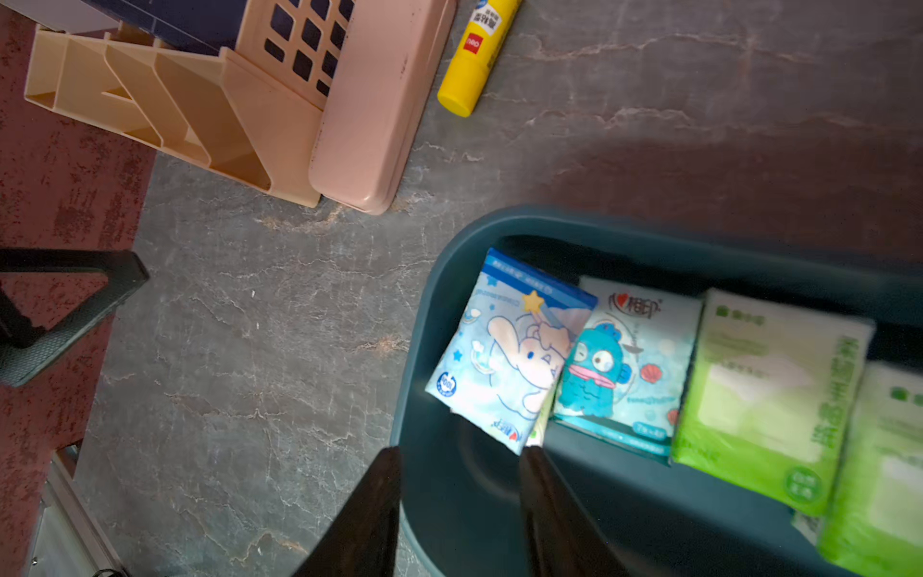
Compared with panning left, does panning the camera right carry more or less chance of the green pack seen at [780, 357] blocking the middle of the view?
a: more
b: less
a

Suppose the robot picks up the green pack seen at [780, 357], then the blue cartoon pack seen at [527, 313]. Which way does its hand move between the picks, right or left?
a: right
b: left
b

To drag the dark teal plastic tub seen at [693, 525] toward the middle of the image, which side of it do you hold, right or left?
a: right
b: left
b

Where, right or left, would the dark teal plastic tub seen at [693, 525] be in a left-right mirrored copy of the picture?
a: right
b: left
b

